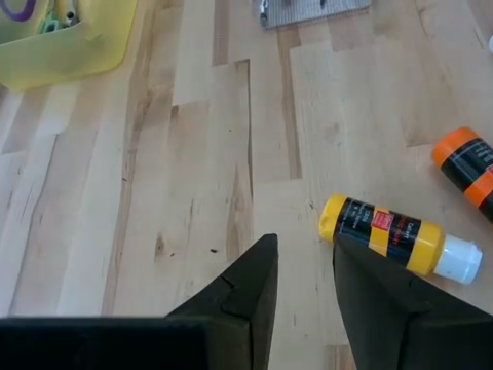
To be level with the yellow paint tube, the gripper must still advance 8.7 centimeters.
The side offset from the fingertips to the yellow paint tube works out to 6.9 centimeters right.
